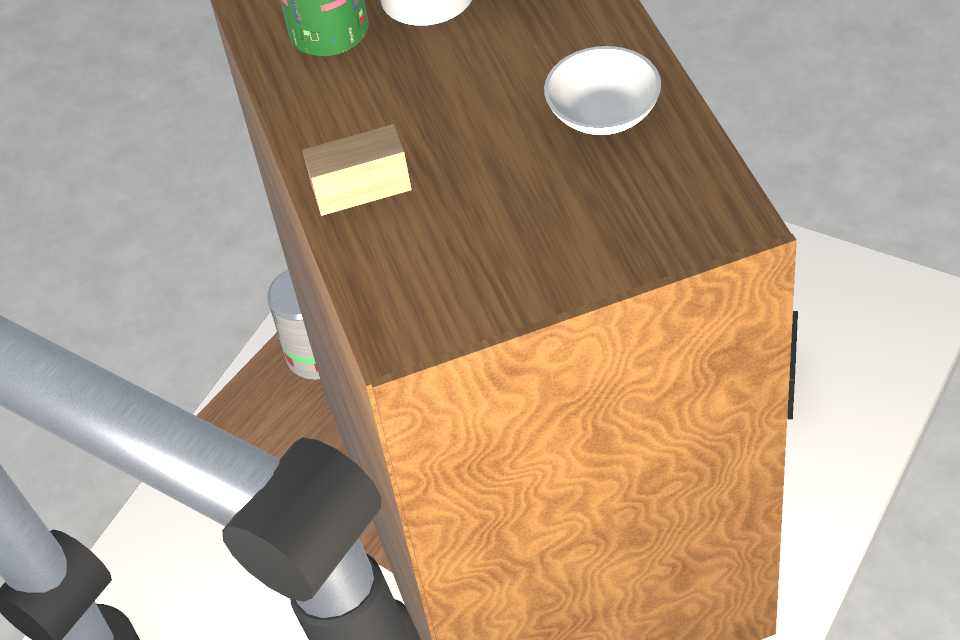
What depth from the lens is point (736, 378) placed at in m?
1.32

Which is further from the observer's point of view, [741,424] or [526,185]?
[741,424]

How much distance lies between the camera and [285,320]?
181.6 centimetres

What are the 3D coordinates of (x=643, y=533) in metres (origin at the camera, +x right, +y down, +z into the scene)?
(0.132, 0.173, 1.434)

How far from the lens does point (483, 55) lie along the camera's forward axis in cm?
136.7

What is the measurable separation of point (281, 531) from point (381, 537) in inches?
23.63

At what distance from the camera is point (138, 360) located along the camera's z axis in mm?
2881

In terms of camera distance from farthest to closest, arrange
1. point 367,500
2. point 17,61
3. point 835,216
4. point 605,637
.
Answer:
point 17,61 → point 835,216 → point 605,637 → point 367,500

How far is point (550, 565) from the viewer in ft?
4.66

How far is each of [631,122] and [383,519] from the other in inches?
18.37

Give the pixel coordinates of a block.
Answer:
[357,169]

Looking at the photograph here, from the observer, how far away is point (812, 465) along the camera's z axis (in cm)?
176.2

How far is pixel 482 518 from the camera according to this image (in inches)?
52.62

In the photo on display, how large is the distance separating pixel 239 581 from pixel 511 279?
0.65m

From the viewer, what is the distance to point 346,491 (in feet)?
3.74

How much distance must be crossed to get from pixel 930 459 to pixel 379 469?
1.46 metres

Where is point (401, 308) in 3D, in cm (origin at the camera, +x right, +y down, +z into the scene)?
(-5.4, -0.8, 121.7)

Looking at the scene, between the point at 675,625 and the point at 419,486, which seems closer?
the point at 419,486
